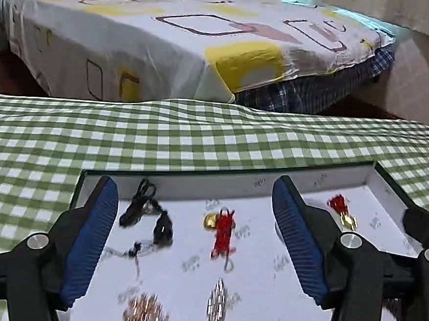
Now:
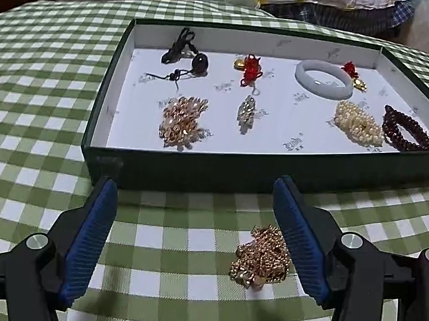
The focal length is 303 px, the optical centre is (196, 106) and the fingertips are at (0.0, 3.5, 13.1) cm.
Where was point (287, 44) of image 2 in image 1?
[266, 181]
